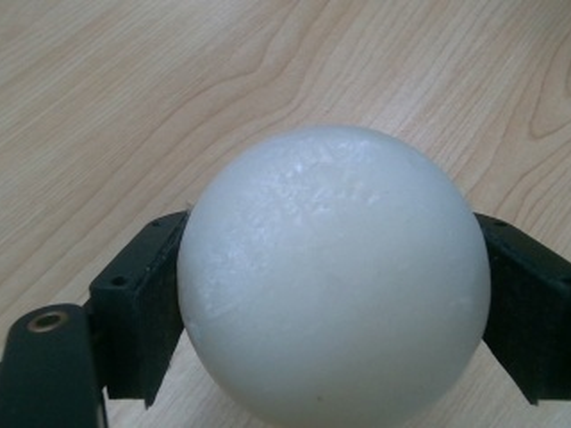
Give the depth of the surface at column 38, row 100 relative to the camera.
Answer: ~18.5 centimetres
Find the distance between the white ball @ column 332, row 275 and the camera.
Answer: ~6.8 centimetres
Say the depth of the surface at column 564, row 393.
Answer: ~7.1 centimetres
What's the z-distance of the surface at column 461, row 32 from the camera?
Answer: ~18.4 centimetres
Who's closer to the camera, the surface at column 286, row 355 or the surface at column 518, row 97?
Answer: the surface at column 286, row 355
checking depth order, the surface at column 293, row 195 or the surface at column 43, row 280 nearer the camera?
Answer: the surface at column 293, row 195
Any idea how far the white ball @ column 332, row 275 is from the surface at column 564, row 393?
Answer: ~4.9 centimetres
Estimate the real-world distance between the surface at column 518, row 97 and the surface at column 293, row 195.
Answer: ~15.1 centimetres
